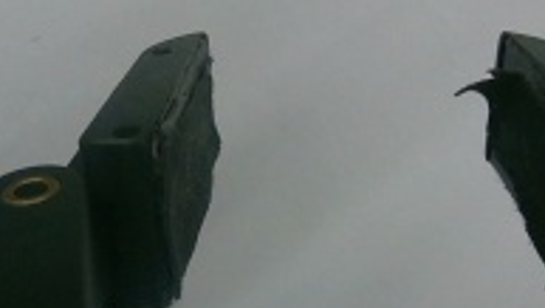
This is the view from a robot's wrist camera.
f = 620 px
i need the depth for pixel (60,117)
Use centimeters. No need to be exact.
around 19 centimeters
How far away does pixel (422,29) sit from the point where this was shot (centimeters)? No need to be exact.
around 22 centimeters
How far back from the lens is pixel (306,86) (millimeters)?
around 205 millimeters
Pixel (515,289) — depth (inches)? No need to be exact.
around 8 inches
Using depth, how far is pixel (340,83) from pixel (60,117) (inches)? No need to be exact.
around 4 inches
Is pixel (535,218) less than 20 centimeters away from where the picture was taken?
yes
